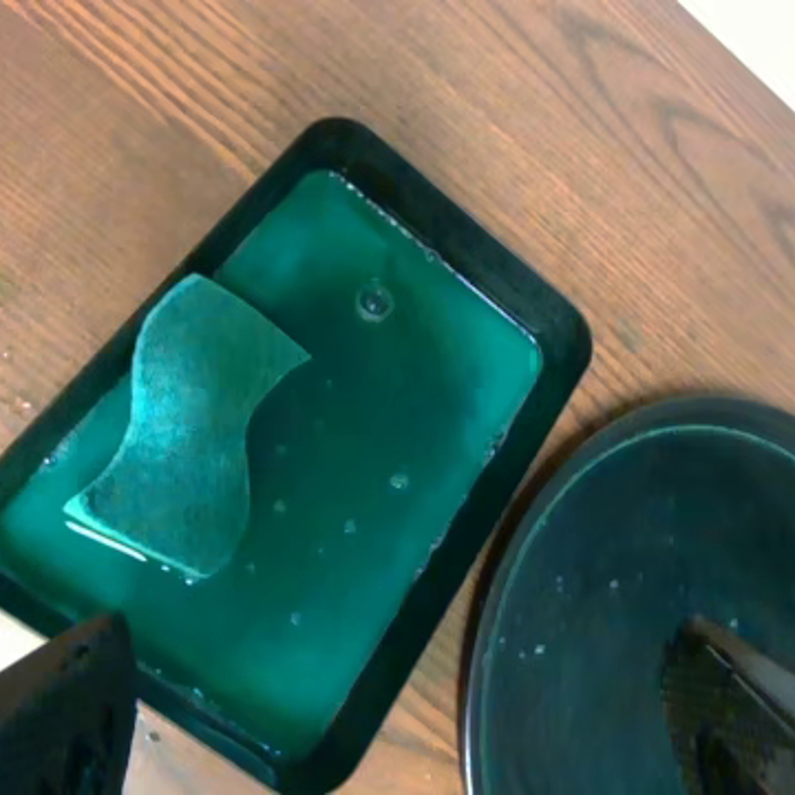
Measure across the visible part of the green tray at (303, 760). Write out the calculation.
Physical span ≈ 19.3 cm
Opposite edges: (122, 327), (473, 561)
Span in the image = √((473 − 122)² + (561 − 327)²) = 422 px
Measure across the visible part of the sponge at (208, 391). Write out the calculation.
Physical span ≈ 11.4 cm
Opposite edges: (141, 549), (246, 304)
Span in the image = √((246 − 141)² + (549 − 304)²) = 267 px
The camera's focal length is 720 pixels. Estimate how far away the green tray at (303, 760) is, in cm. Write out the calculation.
Distance = focal length × physical span ÷ span in the image = 720 × 19.3 ÷ 422 = 32.9 cm
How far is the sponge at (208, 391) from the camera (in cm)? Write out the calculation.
Distance = focal length × physical span ÷ span in the image = 720 × 11.4 ÷ 267 = 30.7 cm
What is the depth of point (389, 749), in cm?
33.6
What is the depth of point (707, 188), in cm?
48.8
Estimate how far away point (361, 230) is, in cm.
38.4
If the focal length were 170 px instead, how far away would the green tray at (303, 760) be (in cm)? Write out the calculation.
Distance = focal length × physical span ÷ span in the image = 170 × 19.3 ÷ 422 = 7.8 cm
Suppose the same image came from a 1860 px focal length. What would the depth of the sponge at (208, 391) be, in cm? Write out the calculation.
Distance = focal length × physical span ÷ span in the image = 1860 × 11.4 ÷ 267 = 79.4 cm
